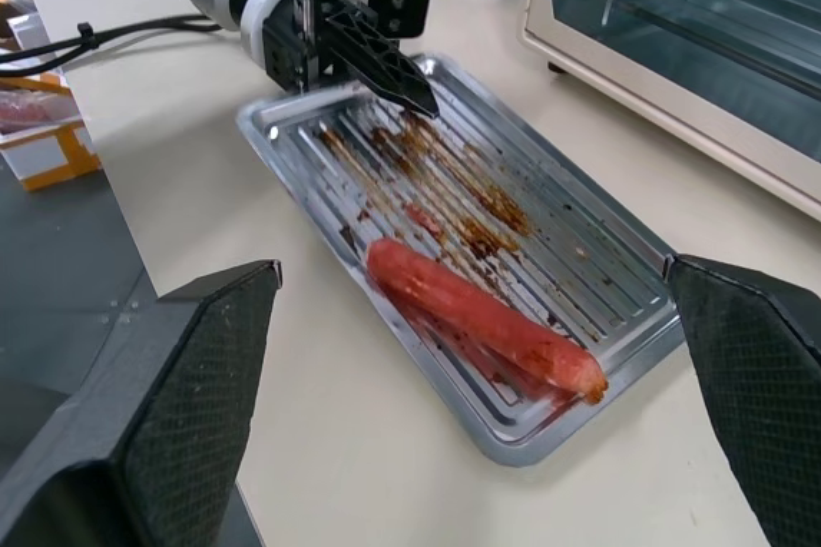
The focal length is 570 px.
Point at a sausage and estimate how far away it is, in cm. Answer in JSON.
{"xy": [411, 279], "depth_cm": 24.3}
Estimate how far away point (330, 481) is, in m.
0.21
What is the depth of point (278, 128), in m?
0.33
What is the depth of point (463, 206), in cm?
30.1
